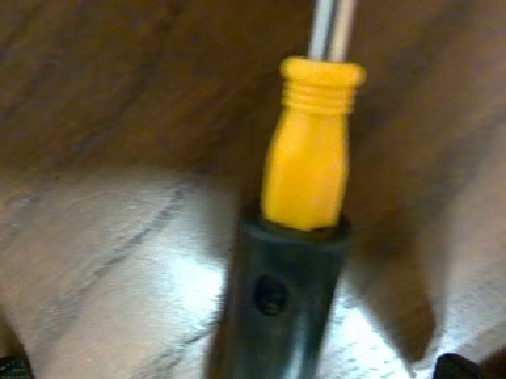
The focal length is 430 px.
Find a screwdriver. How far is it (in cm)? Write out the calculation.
Pixel: (295, 227)
Endpoints: (239, 228), (346, 247)
Span in pixels = sqrt((346 - 239)^2 + (247 - 228)^2) = 109 px
Physical span ≈ 1.7 cm
Distance from the camera = focal length * physical span / span in pixels = 430 * 1.7 / 109 = 6.7 cm
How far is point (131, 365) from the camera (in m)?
0.096
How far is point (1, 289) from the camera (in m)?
0.085
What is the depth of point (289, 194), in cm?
6.6
